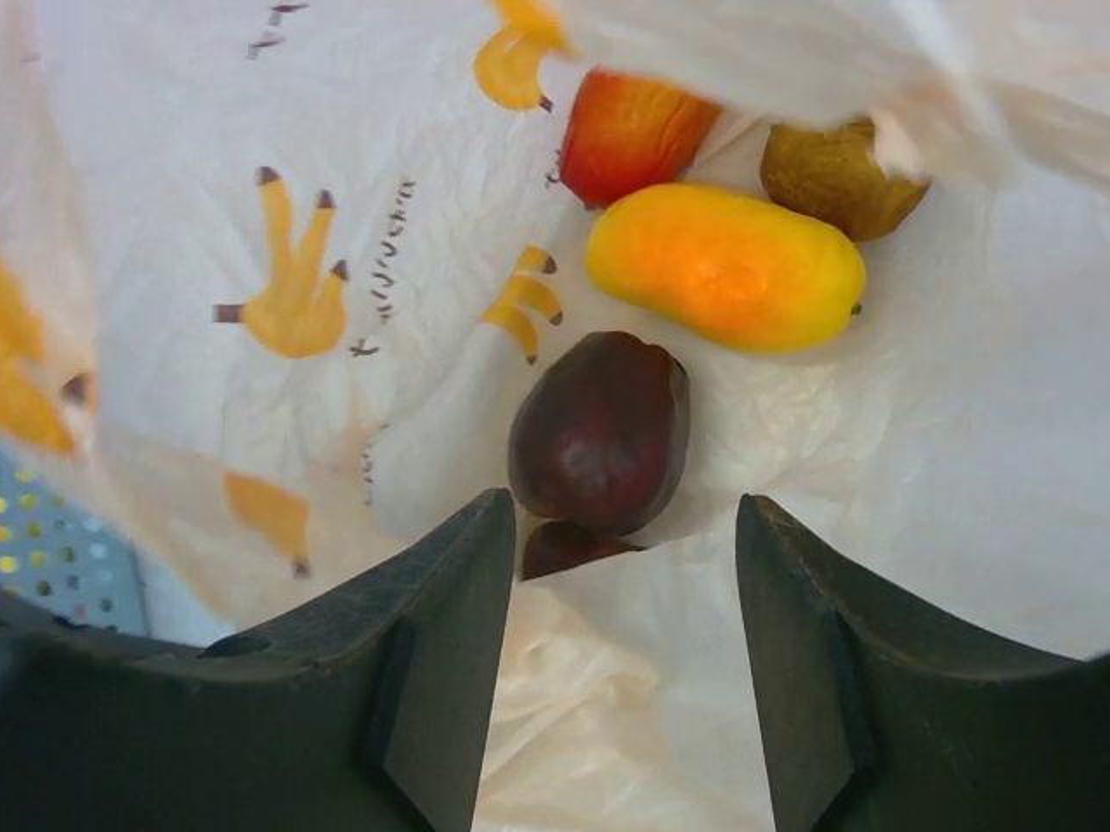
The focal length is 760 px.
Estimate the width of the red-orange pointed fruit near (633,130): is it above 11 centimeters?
No.
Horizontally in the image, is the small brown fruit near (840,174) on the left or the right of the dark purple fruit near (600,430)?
Right.
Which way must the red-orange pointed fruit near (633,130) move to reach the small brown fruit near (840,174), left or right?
Right.
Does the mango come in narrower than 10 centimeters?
Yes.
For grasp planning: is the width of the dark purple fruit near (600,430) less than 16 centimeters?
Yes.
